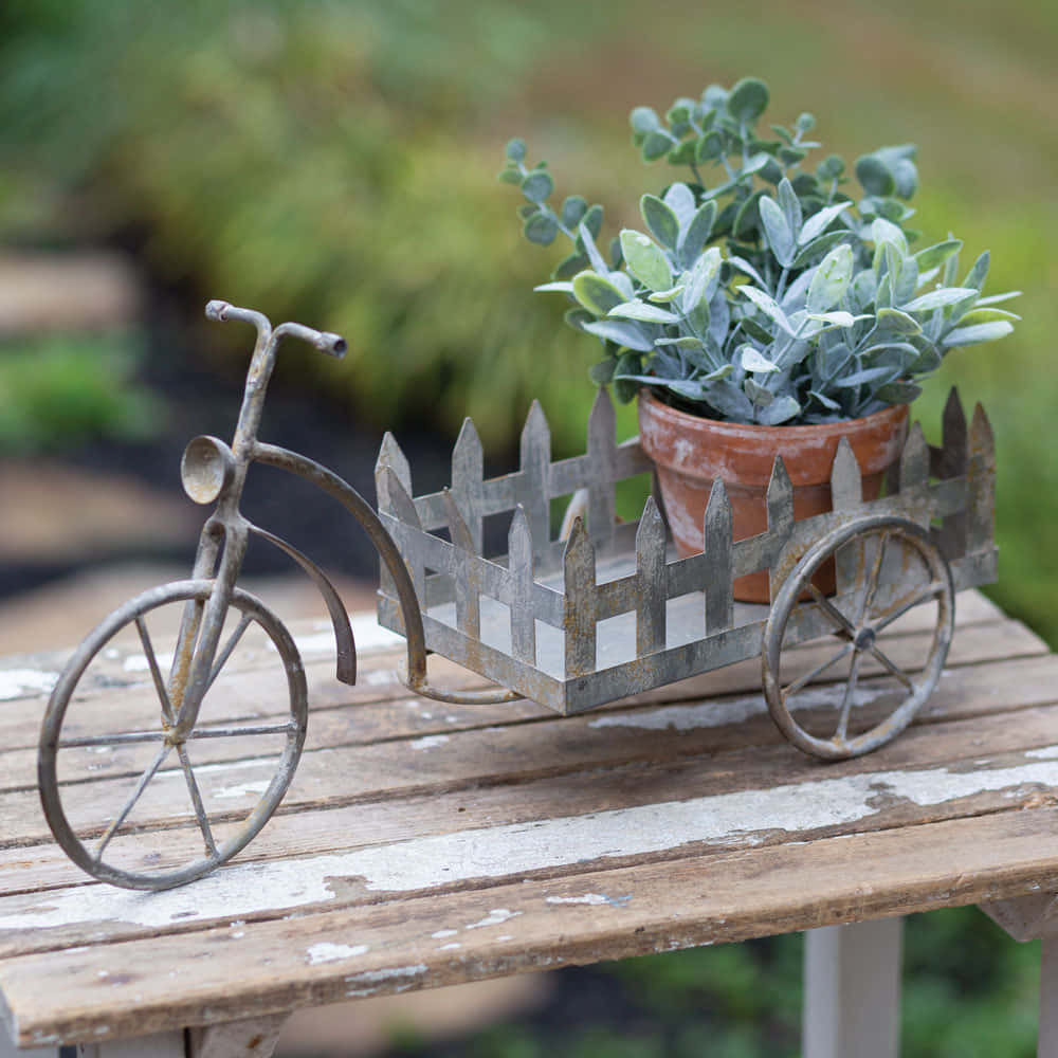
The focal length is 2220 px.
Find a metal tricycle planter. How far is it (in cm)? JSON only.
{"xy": [520, 613], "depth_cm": 90.9}
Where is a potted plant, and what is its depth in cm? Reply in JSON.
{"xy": [762, 306], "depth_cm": 91.2}
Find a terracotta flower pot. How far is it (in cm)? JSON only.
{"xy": [751, 470], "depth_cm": 96.3}
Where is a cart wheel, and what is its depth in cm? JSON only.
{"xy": [159, 771], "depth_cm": 97.2}
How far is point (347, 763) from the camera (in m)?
0.980
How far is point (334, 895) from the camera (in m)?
0.875
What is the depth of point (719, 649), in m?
0.938
